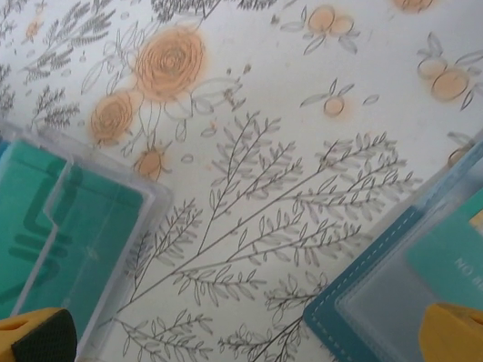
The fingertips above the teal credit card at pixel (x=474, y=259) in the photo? no
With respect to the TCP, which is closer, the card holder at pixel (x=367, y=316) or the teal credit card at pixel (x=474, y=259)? the card holder
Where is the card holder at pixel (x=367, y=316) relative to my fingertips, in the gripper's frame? 0.043 m right, 0.021 m down, 0.025 m forward
